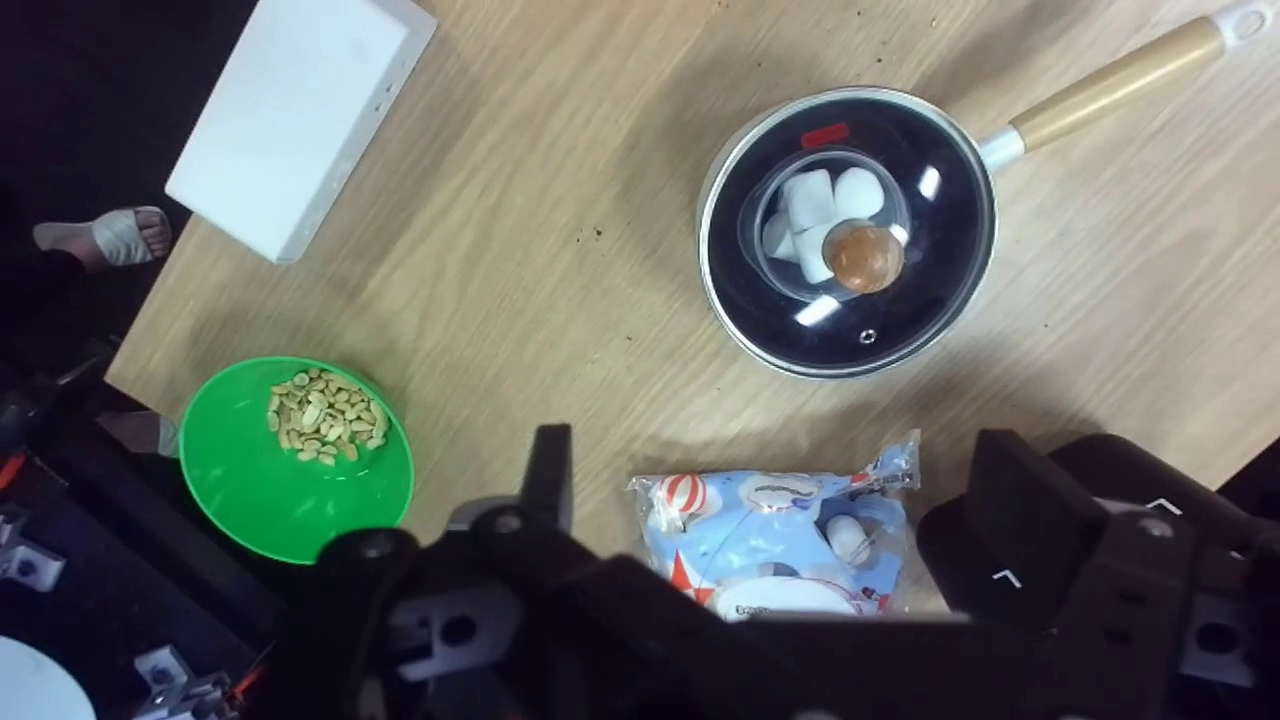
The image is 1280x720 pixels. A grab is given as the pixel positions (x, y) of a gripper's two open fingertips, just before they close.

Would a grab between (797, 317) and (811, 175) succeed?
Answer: No

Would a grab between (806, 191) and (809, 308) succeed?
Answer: No

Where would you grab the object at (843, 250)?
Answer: [[816, 284], [898, 208]]

